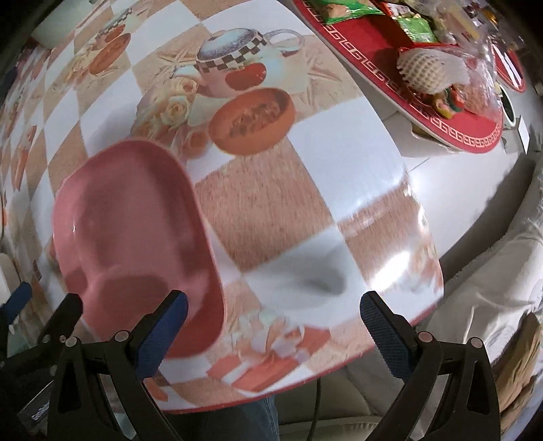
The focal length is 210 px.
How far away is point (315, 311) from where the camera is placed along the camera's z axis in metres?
0.12

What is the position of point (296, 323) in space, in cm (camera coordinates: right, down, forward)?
(1.4, 5.8, 12.3)

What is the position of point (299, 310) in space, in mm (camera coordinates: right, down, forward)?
(16, 49, 121)

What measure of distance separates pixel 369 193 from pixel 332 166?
0.088ft

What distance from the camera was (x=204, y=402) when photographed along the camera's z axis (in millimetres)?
127

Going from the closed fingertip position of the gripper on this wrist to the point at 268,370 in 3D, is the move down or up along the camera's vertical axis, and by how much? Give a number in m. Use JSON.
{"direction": "down", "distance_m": 0.064}

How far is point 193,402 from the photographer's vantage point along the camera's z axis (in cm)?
12.7

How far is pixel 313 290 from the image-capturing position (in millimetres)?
120

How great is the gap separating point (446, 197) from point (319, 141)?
0.88 metres

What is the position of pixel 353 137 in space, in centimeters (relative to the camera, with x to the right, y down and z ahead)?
(4.6, -5.4, 10.7)

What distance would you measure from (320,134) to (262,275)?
0.09m

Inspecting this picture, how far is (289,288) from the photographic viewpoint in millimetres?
119

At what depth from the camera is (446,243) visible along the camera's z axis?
681 millimetres

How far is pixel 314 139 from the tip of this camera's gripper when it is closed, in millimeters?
92

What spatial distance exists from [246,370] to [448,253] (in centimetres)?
98.2

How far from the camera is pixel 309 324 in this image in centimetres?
12.3

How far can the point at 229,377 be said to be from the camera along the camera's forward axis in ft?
0.42

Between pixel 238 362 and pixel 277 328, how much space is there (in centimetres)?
4.1

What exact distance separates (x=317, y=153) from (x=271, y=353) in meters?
0.13

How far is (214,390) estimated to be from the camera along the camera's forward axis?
0.13 metres

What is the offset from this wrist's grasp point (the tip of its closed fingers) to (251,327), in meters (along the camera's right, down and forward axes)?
(-0.015, 0.025, -0.006)
